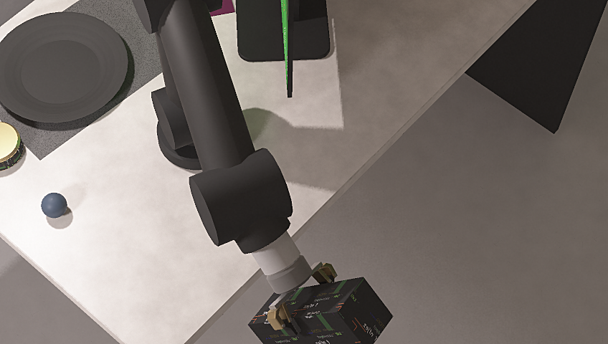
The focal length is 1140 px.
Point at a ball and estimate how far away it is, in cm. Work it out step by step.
Position in the image: (54, 205)
Opposite edges: (41, 205), (67, 205)
Apparent size = 67 - 41 = 26 px
Physical size ~ 4.2 cm
Depth = focal length * physical size / apparent size = 1140 * 4.2 / 26 = 184.2 cm
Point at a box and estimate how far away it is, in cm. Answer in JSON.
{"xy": [328, 314], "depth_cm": 155.4}
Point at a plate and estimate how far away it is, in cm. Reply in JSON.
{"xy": [61, 67], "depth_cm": 206.7}
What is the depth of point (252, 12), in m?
2.132
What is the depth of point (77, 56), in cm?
207.9
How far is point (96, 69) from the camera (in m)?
2.065
